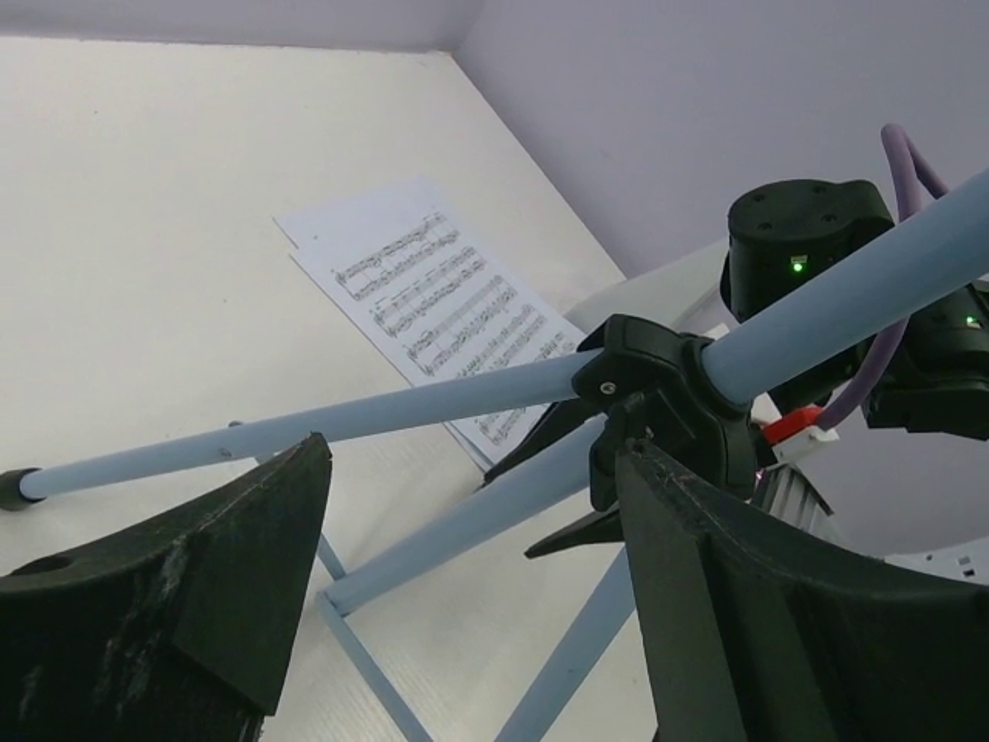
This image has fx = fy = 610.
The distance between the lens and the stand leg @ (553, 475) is 0.21 metres.
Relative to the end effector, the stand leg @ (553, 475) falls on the right.
